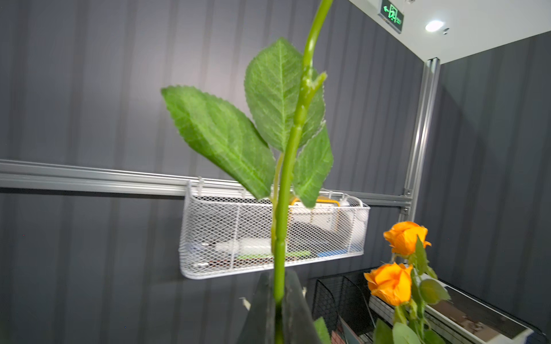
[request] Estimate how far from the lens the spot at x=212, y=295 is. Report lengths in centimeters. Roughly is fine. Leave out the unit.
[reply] 42
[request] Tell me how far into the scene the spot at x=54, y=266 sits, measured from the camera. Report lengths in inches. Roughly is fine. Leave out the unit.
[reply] 12
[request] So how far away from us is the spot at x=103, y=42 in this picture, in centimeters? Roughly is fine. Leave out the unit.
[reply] 29
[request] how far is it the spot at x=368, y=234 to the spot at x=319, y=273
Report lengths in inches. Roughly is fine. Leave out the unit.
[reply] 9
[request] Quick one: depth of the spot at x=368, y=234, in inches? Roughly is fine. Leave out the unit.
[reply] 26
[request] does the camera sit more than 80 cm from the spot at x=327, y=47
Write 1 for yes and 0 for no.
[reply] 0
